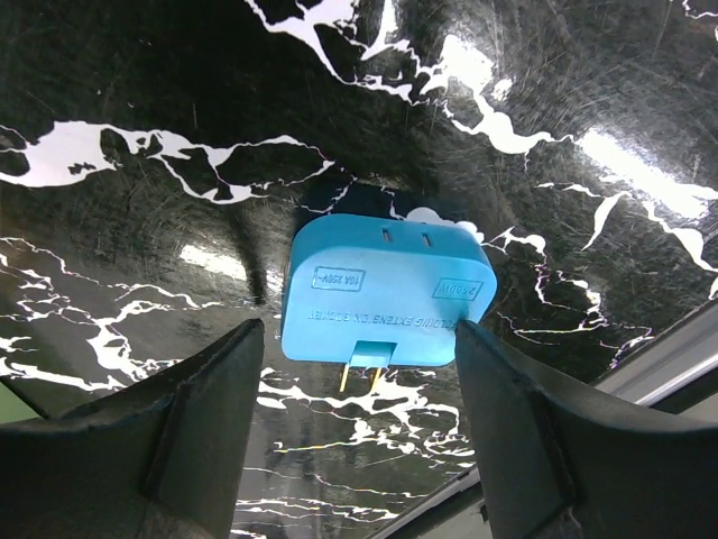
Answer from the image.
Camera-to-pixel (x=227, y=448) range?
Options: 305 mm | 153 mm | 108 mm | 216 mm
108 mm
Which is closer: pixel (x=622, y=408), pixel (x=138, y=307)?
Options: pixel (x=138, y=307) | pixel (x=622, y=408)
pixel (x=622, y=408)
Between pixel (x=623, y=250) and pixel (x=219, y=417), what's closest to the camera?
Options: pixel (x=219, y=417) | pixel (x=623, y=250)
pixel (x=219, y=417)
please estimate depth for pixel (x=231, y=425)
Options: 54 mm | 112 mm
112 mm
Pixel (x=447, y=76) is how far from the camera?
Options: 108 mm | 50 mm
108 mm
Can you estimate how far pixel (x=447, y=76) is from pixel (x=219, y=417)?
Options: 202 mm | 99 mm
99 mm
